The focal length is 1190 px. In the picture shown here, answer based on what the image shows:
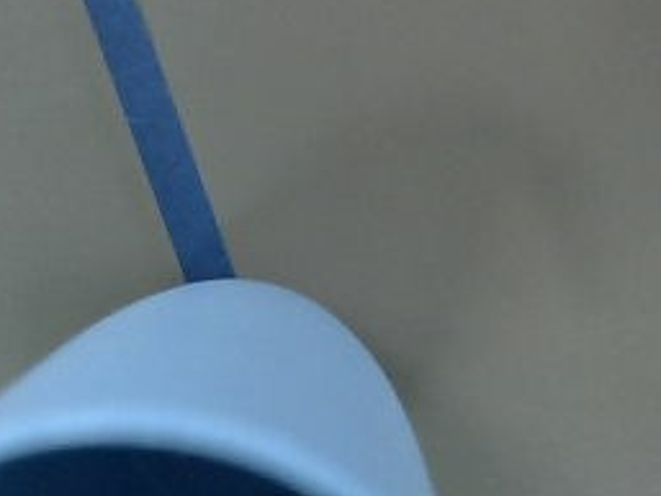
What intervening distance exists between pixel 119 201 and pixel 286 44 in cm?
4.5

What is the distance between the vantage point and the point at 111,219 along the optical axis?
237mm

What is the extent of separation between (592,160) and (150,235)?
0.088m

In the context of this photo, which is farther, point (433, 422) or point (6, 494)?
point (433, 422)

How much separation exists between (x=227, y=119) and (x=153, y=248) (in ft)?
0.097

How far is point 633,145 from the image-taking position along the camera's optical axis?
231 mm

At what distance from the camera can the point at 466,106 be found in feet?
0.762

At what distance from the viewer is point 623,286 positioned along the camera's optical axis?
233 millimetres

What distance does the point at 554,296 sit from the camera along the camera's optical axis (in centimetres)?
23.4

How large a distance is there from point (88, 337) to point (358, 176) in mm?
63

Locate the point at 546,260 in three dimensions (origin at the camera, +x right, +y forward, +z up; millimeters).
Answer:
(42, 234, -3)

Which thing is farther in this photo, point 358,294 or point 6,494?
point 358,294

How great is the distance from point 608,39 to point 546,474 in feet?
0.283

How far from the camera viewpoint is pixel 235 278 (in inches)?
9.31

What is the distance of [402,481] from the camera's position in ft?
0.517

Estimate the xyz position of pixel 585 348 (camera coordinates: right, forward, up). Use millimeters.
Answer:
(50, 235, -20)

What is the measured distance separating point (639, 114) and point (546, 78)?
0.019 m

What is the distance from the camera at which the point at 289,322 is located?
205 mm

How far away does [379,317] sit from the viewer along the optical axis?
0.775ft

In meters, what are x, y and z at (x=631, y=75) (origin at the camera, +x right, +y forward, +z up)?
(0.058, 0.230, 0.033)
